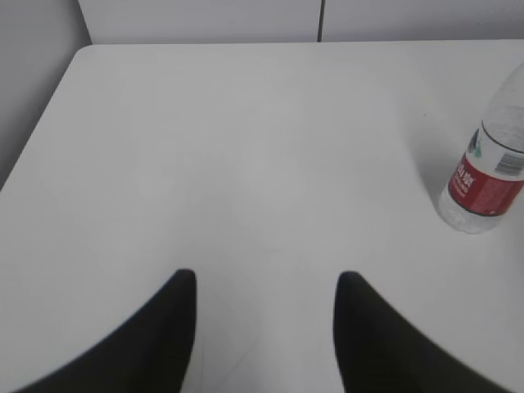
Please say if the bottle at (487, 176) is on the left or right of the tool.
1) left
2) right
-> 2
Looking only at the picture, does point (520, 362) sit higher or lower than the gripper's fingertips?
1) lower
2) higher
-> 1
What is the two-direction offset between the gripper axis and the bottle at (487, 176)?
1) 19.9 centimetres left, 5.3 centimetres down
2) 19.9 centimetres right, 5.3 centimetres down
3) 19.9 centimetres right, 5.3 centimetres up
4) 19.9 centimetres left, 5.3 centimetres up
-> 2
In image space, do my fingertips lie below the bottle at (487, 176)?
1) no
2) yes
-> 2
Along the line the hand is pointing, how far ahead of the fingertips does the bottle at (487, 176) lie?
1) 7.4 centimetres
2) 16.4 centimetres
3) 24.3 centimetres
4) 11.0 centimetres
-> 3
